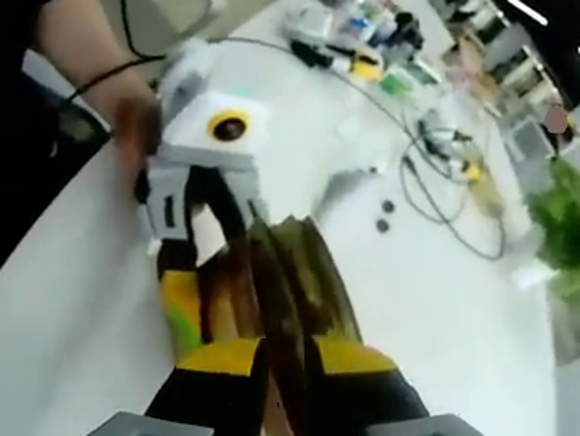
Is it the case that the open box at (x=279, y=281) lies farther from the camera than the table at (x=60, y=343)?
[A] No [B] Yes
A

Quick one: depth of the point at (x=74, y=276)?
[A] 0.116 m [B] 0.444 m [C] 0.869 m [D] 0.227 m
D

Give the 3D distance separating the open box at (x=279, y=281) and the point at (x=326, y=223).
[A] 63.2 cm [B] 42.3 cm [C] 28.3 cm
C

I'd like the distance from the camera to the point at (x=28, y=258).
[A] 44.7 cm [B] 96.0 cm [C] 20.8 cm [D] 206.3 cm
C

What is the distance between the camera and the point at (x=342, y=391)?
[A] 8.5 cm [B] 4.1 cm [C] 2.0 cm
A

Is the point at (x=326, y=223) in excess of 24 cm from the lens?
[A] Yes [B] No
A

